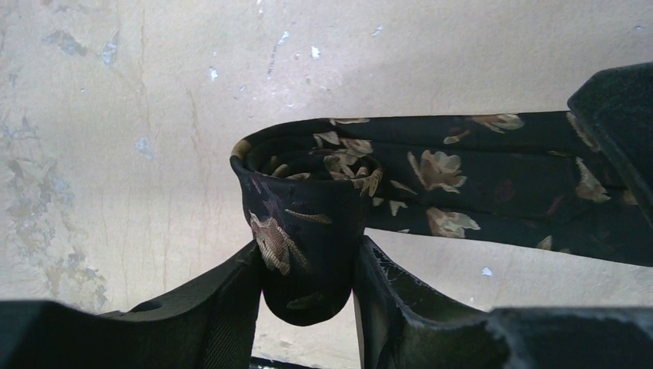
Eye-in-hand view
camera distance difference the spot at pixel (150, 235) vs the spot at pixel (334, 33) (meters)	0.087
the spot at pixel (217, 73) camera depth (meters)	0.213
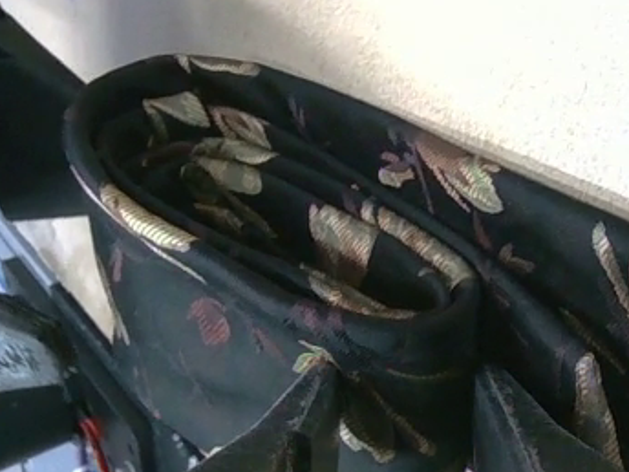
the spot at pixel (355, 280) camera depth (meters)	0.155
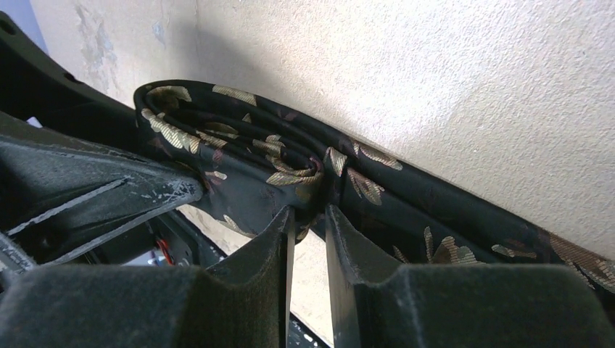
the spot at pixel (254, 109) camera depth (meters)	0.160
